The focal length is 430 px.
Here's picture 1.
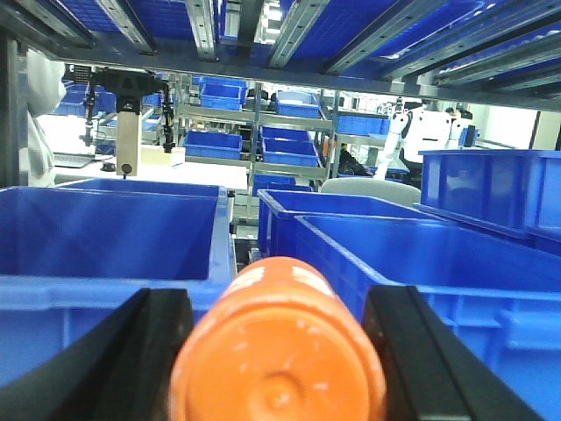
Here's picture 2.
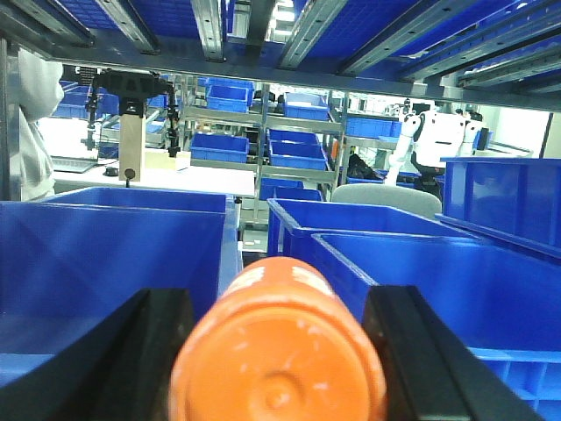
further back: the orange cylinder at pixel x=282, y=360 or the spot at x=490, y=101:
spot at x=490, y=101
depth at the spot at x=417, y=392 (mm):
76
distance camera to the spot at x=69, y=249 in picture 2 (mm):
622
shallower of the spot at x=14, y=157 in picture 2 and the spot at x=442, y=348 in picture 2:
spot at x=442, y=348 in picture 2
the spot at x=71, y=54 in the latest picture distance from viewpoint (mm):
929
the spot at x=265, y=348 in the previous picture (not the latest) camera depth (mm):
89
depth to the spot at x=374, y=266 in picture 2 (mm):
686
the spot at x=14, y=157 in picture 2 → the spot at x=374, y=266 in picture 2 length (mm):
717
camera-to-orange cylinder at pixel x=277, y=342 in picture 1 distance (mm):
89
